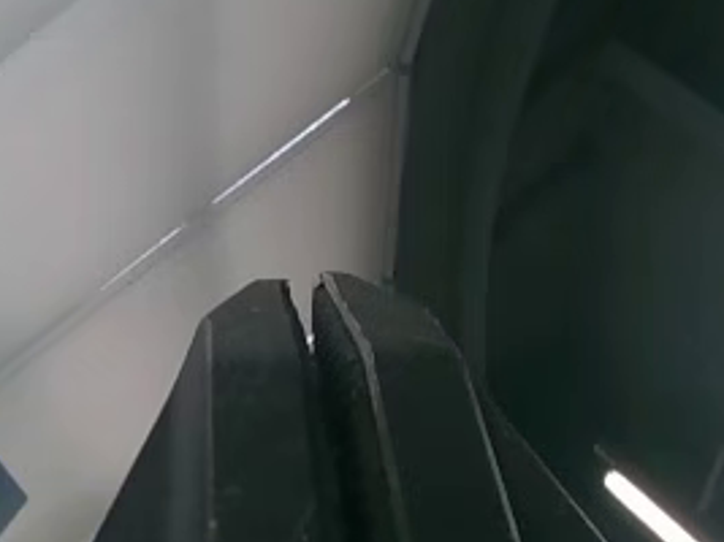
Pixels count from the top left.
[request] Can you tell how far the spot at pixel (427, 432) is from the camera? Roughly is fine.
[reply] The depth is 71 mm.
[request] distance camera the spot at pixel (359, 345)
Roughly is fine.
[reply] Its depth is about 78 mm.
[request] What's the distance to the spot at pixel (351, 388) from the camera position? Roughly is fine.
[reply] About 75 mm from the camera.
[request] Say how far the spot at pixel (383, 378) is from the spot at pixel (375, 402). Roughly is fine.
[reply] About 3 mm, straight-line.
[request] what depth is the spot at pixel (383, 378) at
Roughly is fine.
[reply] 74 mm.
[request] is the spot at pixel (370, 505) closer than 100 mm to the camera
[reply] yes
[request] How far are the spot at pixel (427, 432) and the spot at pixel (359, 345) from each other? Roughly is fine.
[reply] Just about 10 mm.
